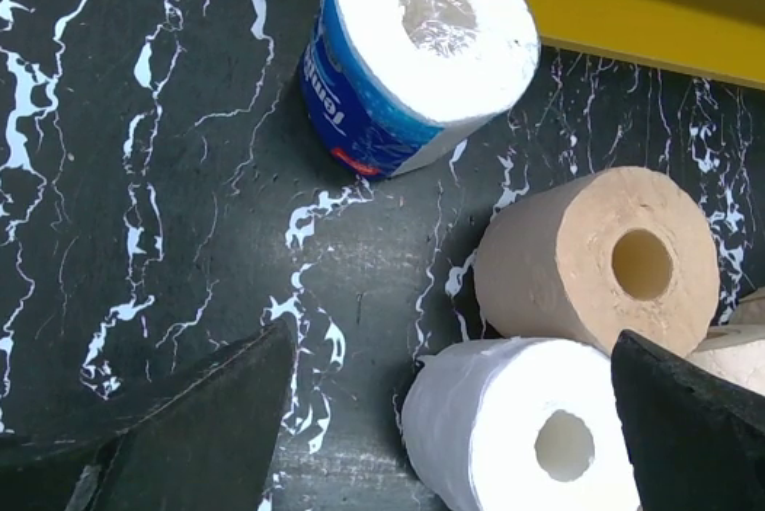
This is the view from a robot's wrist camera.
Input: Looking at the image, does the blue-wrapped roll at pixel (415, 37) sit to the right of the end effector?
[A] No
[B] Yes
Output: A
Input: How far to the side of the end effector does the white roll at pixel (524, 444) lie?
[A] 0.036m right
[B] 0.036m left
Output: A
Input: how far do the fingers have to go forward to get to the white roll at pixel (524, 444)
[A] 0.017m
[B] 0.032m
Output: B
